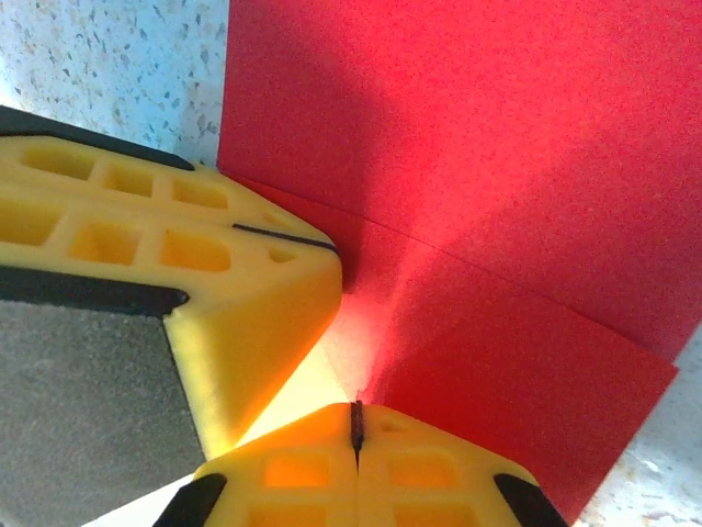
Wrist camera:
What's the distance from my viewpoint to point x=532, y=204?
7 cm

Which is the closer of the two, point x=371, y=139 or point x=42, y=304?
Point x=42, y=304

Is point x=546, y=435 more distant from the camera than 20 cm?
No

